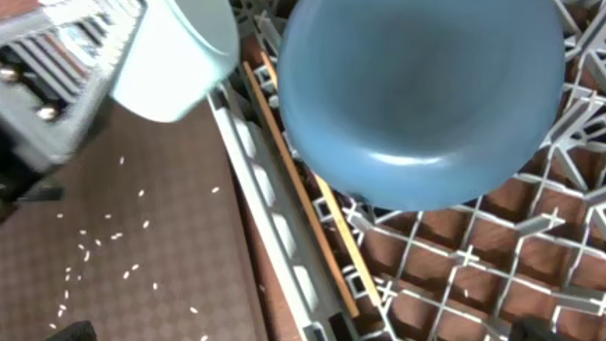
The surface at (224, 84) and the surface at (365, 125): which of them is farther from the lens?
The surface at (224, 84)
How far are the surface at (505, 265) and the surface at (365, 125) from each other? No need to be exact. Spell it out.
One hundred sixty-three millimetres
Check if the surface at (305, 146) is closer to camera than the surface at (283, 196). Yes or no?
Yes
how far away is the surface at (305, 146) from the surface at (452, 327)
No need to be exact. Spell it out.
One hundred seventy-nine millimetres
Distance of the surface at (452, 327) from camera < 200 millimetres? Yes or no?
No
